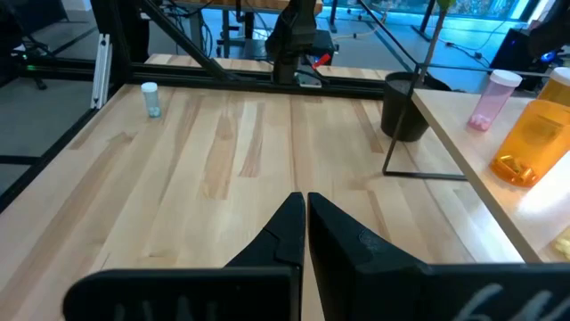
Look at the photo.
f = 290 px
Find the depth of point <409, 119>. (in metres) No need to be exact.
0.51 m

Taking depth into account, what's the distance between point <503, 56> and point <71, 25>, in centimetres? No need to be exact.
493 cm

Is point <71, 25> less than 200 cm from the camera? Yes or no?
No

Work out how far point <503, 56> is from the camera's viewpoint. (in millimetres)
3030 mm

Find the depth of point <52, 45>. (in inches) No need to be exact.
115 in

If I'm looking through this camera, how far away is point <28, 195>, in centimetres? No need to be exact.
38 cm

